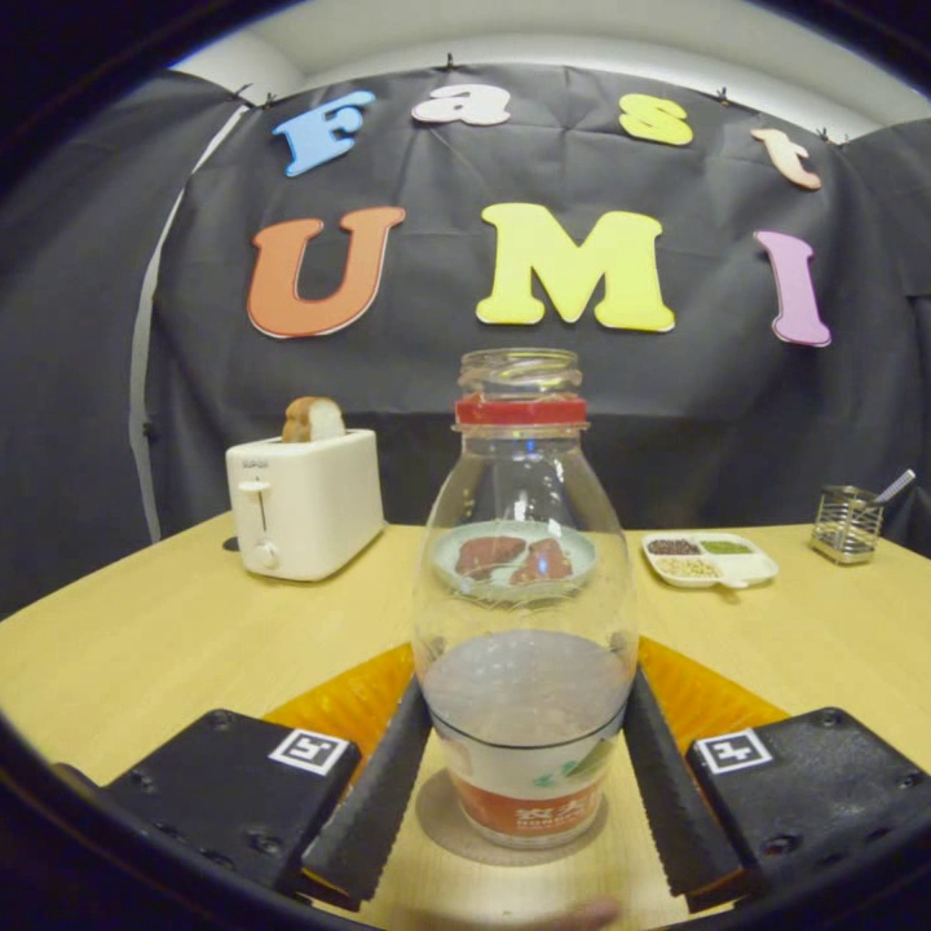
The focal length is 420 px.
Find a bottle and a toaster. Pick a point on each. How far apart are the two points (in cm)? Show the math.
Bottle: at (528, 638), depth ≈ 9.2 cm
Toaster: at (303, 486), depth ≈ 36.8 cm
Difference across the image ≈ 21.9 cm
Depth difference = 36.8 − 9.2 = 27.6 cm
Total distance = √(difference across the image² + depth difference²) = √(21.9² + 27.6²) = 35.2 cm
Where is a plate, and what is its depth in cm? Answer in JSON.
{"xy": [728, 564], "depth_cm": 42.8}
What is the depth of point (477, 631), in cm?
9.4
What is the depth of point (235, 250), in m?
0.564
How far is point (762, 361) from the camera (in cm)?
66.6
